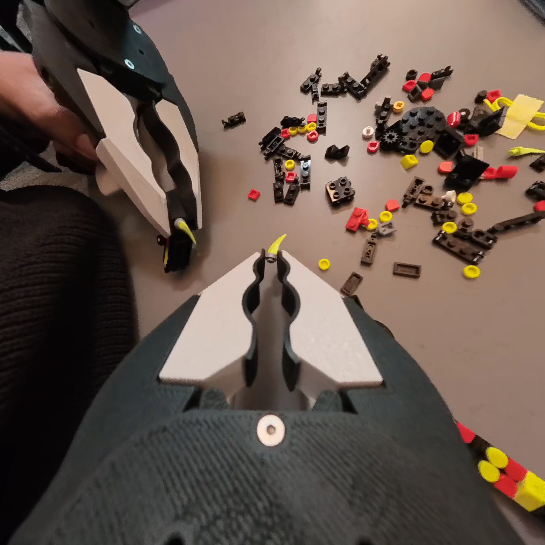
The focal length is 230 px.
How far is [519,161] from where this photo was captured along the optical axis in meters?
0.153

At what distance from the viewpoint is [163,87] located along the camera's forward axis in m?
0.176

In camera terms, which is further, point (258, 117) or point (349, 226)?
point (258, 117)

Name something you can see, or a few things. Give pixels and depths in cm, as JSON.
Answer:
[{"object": "partly built strip", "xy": [507, 477], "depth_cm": 11.3}, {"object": "grey table", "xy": [295, 44], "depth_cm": 22.0}]

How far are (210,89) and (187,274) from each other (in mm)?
193

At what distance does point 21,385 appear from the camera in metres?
0.126

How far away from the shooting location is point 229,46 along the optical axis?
24.0 cm

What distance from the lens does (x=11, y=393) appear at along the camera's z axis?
12.1cm

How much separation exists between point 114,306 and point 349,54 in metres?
0.296

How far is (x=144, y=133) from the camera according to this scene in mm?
180

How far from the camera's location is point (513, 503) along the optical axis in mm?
117

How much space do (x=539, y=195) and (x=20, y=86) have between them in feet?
1.118

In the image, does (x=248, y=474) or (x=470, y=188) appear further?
(x=470, y=188)

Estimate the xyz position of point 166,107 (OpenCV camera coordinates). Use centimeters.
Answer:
(-8.0, -12.5, 17.4)

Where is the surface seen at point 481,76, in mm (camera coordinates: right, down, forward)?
(157, -147, 172)

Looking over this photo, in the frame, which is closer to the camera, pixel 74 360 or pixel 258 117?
pixel 74 360

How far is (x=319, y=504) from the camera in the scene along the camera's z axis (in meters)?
0.040

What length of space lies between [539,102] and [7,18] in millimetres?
1272
